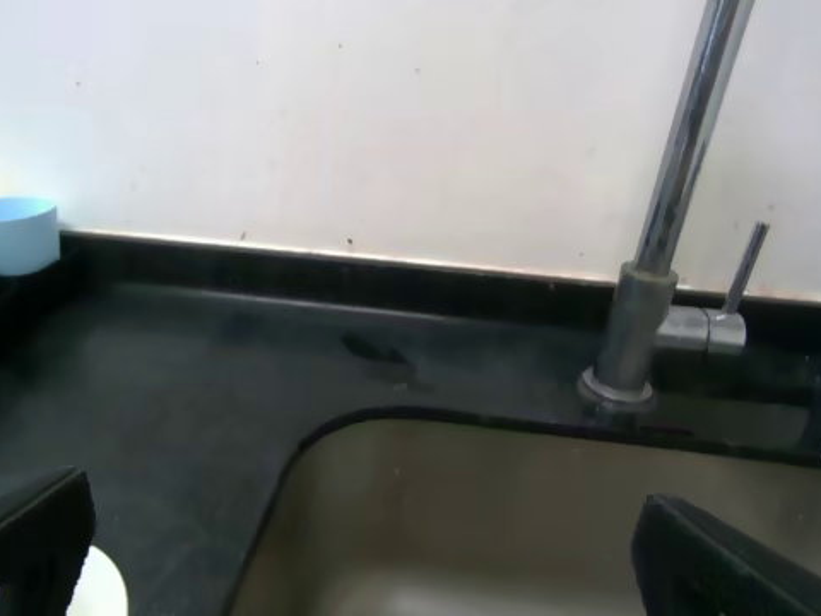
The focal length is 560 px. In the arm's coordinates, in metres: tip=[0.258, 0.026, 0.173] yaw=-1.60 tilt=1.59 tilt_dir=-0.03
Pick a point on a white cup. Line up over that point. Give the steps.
White cup: at (101, 587)
Going straight down, the gripper lands: below the picture
Gap right in the picture ≈ -0.121 m
Gap up in the picture ≈ 0.098 m
Picture right, in the arm's axes = (cos(yaw), sin(yaw)) = (cos(-1.60), sin(-1.60)) = (-0.029, -1.000)
Picture up, in the arm's axes = (-sin(yaw), cos(yaw)) = (1.000, -0.029)
Move = gap right * picture right + gap up * picture up = -0.121 * (-0.029, -1.000) + 0.098 * (1.000, -0.029) = (0.102, 0.118) m
Target = tip + move = (0.258, 0.026) + (0.102, 0.118) = (0.360, 0.144) m
Length of the move = sqrt(0.102^2 + 0.118^2) = 0.156 m
Lined up already (within 0.02 m)? 0.156 >= 0.02, so no
